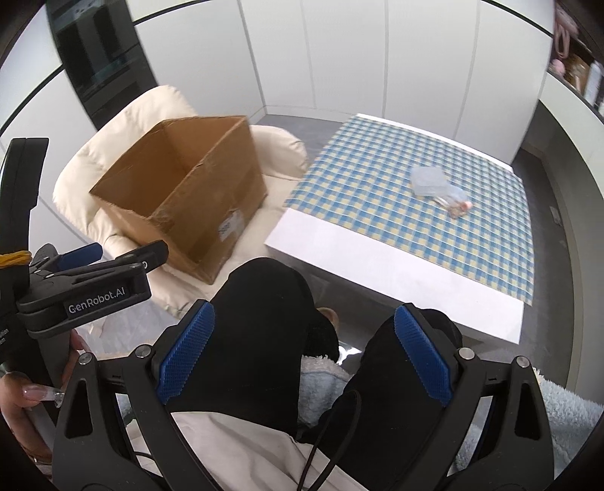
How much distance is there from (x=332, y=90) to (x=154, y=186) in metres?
1.205

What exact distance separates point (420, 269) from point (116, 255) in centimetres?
61.3

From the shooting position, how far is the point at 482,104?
0.817 metres

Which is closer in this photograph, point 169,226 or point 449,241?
point 169,226

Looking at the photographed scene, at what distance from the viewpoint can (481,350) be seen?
14.05 inches

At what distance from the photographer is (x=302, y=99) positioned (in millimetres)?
1383

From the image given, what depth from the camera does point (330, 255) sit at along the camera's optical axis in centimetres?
40.8

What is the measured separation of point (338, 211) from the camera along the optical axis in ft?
1.495

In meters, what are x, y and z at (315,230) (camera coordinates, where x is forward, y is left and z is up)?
(0.439, -0.023, 0.016)

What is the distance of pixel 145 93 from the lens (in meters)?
0.485

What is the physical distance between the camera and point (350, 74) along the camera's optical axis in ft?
3.580

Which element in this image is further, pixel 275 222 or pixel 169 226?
pixel 275 222

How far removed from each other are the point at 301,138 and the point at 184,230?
120.8 centimetres

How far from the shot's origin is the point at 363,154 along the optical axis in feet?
1.782

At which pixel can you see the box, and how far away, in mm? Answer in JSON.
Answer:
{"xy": [181, 188], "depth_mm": 302}

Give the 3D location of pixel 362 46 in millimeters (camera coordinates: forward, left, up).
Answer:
(906, -319, 1036)

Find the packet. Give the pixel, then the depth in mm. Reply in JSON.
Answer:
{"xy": [428, 181], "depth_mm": 424}

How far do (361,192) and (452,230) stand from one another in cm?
20.8

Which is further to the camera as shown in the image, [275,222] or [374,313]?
[374,313]
